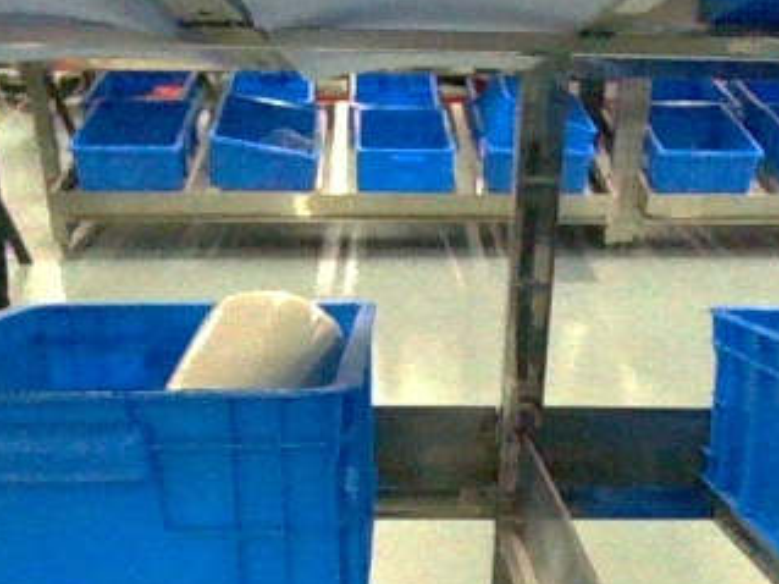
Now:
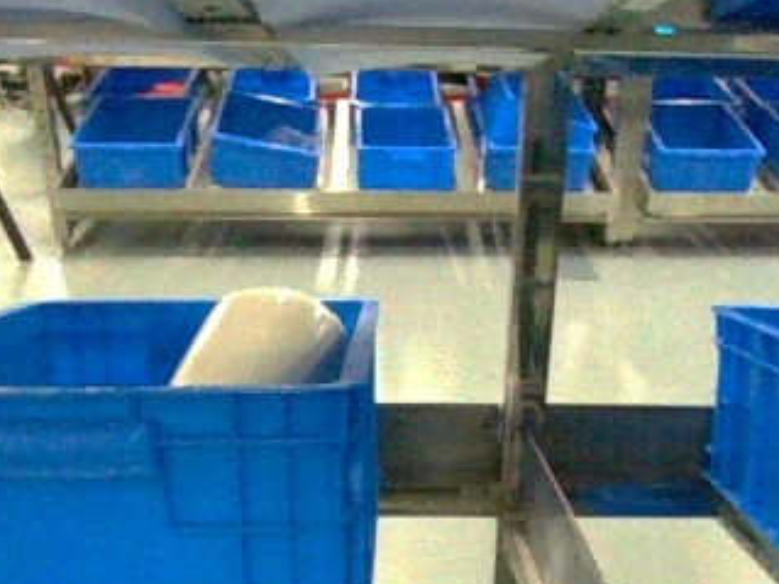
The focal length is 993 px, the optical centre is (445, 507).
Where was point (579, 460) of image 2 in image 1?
[577, 462]
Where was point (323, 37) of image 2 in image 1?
[317, 41]
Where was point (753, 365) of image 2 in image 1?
[749, 367]
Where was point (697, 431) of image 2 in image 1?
[694, 433]
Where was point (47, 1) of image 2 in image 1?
[41, 5]
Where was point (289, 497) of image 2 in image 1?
[284, 500]
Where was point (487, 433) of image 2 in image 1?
[484, 436]
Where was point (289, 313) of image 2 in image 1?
[285, 316]
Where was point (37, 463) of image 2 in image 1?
[32, 467]
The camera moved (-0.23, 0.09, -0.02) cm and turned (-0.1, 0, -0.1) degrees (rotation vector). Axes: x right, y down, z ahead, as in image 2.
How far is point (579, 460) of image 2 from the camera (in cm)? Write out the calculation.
In image 1: (577, 462)
Lens distortion: small
With the camera's turn undone = (577, 462) rotated by (0.1, 0, 0.1) degrees = (577, 460)
Parallax in x = 577 - 579 = -2 px, too small to triangulate
Depth ≈ 95.3 cm
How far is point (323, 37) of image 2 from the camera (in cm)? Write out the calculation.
In image 1: (317, 41)
Lens distortion: small
With the camera's turn undone = (317, 41) rotated by (0.1, 0, 0.1) degrees = (318, 39)
Parallax in x = 318 - 323 = -5 px, too small to triangulate
Depth ≈ 55.6 cm
